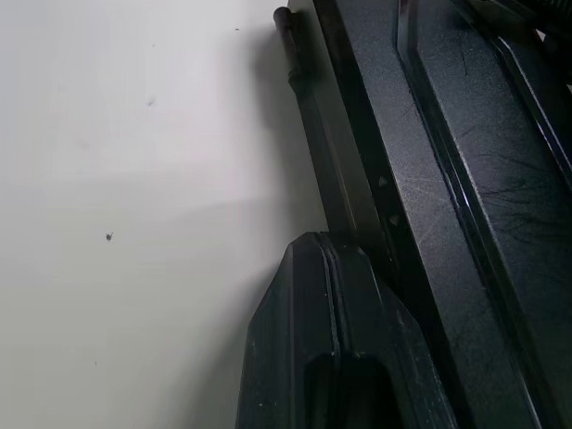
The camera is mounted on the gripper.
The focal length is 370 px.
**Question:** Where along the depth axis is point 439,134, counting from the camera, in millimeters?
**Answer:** 85 millimeters.

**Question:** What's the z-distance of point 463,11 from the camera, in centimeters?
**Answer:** 10.4 centimeters.

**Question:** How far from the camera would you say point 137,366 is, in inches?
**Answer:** 3.3 inches.

